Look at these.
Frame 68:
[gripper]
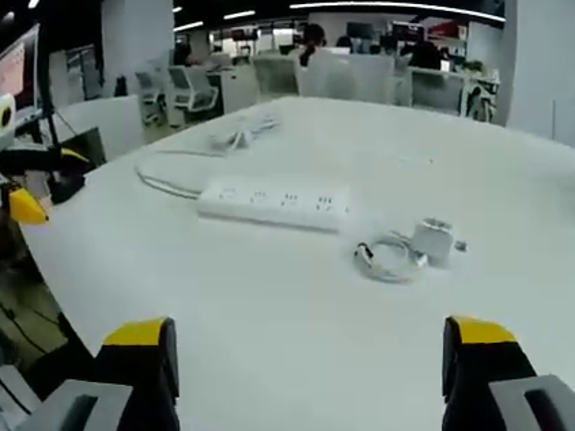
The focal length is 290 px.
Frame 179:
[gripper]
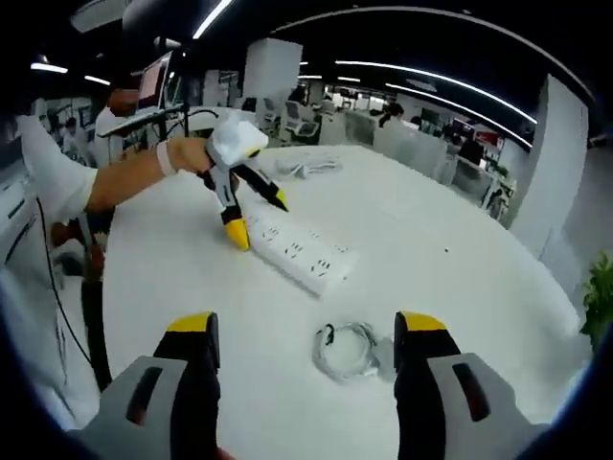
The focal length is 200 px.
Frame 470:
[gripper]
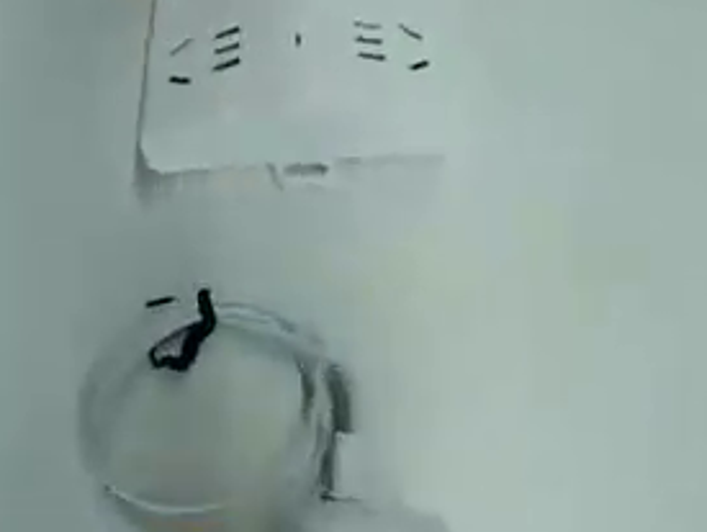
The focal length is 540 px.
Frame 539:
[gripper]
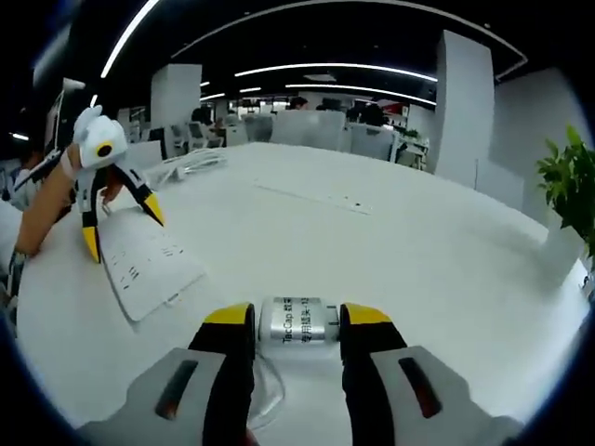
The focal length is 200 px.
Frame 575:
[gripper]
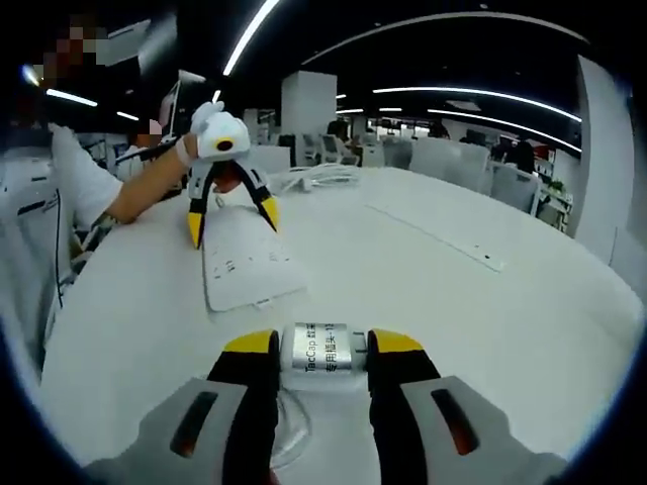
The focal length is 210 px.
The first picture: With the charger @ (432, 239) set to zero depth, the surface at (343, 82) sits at 97.1 cm.
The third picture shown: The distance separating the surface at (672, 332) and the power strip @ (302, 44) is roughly 14.7 cm.
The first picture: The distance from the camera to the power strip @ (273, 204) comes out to 37.0 cm.
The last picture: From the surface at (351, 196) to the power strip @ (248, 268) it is 35.8 cm.
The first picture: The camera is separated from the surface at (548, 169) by 49.5 cm.
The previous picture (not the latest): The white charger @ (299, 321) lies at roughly 10.3 cm from the camera.
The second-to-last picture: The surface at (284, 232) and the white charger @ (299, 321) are 15.5 cm apart.
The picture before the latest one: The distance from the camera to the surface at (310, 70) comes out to 386.3 cm.
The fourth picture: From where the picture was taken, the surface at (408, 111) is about 385.5 cm away.
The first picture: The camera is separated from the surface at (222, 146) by 66.7 cm.
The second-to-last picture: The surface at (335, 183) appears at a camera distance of 43.0 cm.
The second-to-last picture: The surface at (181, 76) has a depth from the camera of 304.7 cm.
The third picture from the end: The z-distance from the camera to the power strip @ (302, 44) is 14.5 cm.
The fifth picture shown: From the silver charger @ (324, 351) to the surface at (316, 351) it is 0.4 cm.
